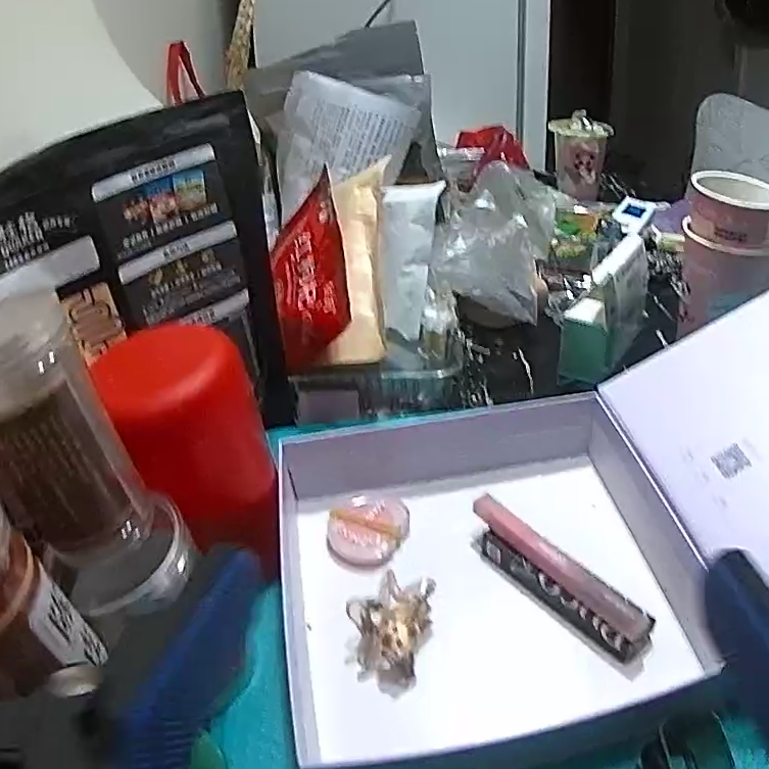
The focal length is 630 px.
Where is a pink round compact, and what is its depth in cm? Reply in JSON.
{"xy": [368, 525], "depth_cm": 39.4}
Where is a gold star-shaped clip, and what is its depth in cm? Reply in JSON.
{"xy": [390, 628], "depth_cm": 31.0}
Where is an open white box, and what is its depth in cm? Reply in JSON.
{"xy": [313, 586], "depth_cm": 36.4}
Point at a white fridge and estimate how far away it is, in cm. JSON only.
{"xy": [483, 10], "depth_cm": 92.6}
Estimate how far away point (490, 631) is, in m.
0.342
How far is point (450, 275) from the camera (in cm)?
50.1
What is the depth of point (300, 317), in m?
0.459
